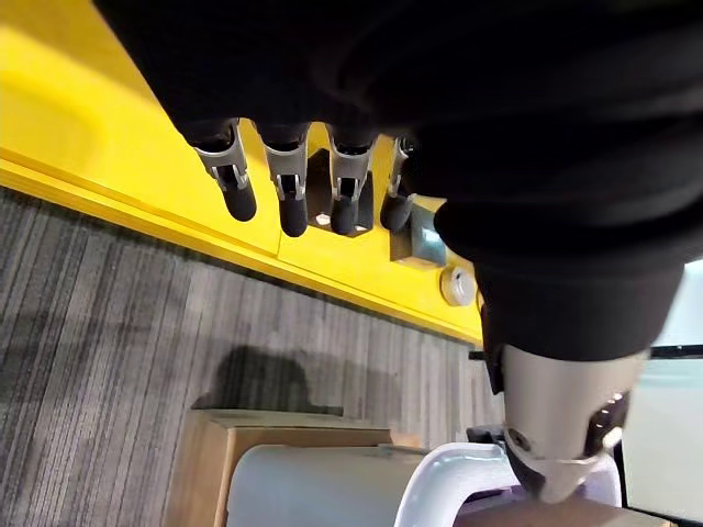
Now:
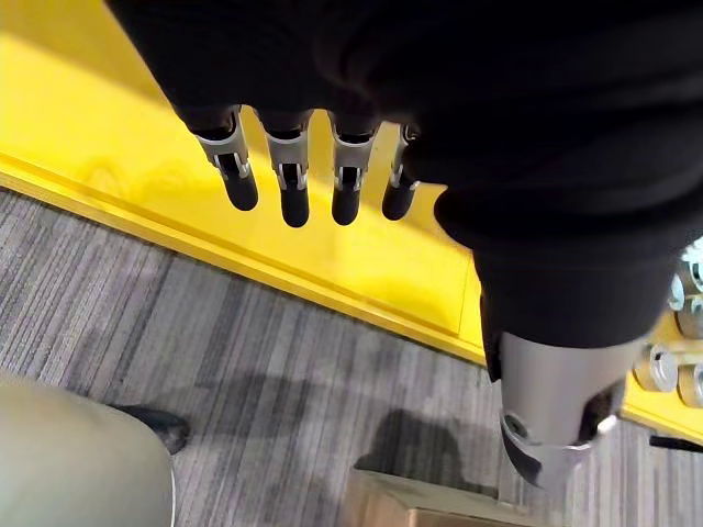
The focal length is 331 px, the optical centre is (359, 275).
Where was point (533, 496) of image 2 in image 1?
[373, 409]
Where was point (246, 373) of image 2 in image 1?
[36, 318]
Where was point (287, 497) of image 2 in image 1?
[103, 448]
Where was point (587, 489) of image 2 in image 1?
[421, 398]
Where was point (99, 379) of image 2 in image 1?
out of view
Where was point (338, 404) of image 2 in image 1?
[169, 346]
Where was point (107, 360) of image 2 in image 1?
out of view
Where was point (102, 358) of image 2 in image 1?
out of view
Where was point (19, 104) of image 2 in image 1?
out of view
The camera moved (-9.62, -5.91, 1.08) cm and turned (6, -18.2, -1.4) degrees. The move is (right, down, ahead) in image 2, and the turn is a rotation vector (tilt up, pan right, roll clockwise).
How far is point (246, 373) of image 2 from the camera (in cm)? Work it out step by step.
In image 1: (36, 318)
Lens distortion: small
Without the rotation = (36, 318) rotated by (-6, 18.2, 1.4) degrees = (193, 336)
Disparity in x = 193 - 246 = -53 px
Pixels from centre = 193 - 359 = -166 px
Depth = (focal length * move right - pixels from centre * move ahead) / disparity = (331 * (-9.62) - (-166) * 1.08) / (-53) = (-3184.22 - (-179.28)) / (-53) = -3004.94 / (-53) = 56.7 cm
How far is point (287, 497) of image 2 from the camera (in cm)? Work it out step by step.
In image 1: (103, 448)
Lens distortion: small
Without the rotation = (103, 448) rotated by (-6, 18.2, 1.4) degrees = (229, 456)
Disparity in x = 229 - 287 = -58 px
Pixels from centre = 229 - 359 = -130 px
Depth = (focal length * move right - pixels from centre * move ahead) / disparity = (331 * (-9.62) - (-130) * 1.08) / (-58) = (-3184.22 - (-140.4)) / (-58) = -3043.82 / (-58) = 52.5 cm
